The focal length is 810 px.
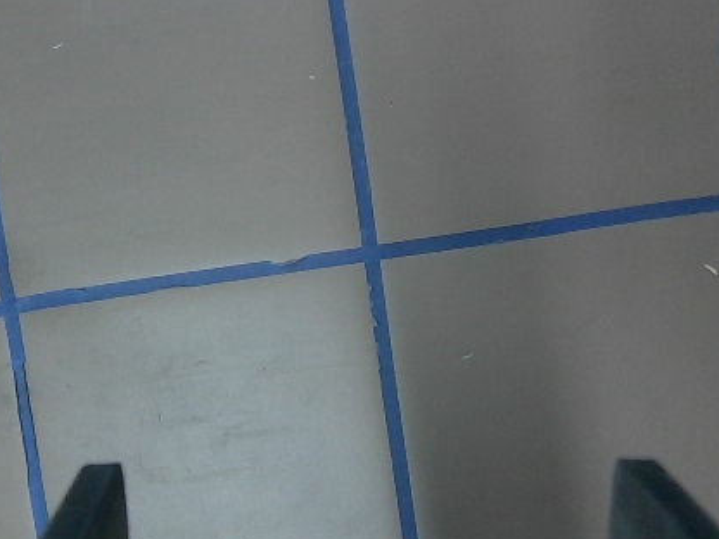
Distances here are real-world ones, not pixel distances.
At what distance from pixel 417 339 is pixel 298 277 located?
0.086m

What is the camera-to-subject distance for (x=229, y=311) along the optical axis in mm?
517

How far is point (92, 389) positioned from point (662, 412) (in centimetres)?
36.4

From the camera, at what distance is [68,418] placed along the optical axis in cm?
52.0

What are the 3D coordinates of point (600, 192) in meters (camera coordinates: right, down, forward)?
(0.149, -0.048, 0.512)

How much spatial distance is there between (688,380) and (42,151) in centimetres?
43.6

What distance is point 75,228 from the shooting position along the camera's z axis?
0.516 meters

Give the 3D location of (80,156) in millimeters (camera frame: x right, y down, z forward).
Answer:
(-181, -73, 515)

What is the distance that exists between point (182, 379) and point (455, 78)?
0.259m

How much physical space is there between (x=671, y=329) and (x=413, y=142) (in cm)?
19.8

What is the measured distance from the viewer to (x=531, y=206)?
20.19 inches

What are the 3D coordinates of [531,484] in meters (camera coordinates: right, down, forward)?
(0.109, 0.137, 0.518)

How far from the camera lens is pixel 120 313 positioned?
1.699ft

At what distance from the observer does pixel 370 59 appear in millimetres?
511

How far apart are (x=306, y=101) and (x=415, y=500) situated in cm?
26.4

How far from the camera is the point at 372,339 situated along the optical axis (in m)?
0.516

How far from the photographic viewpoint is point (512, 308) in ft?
1.689

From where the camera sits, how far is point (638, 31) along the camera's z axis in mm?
509
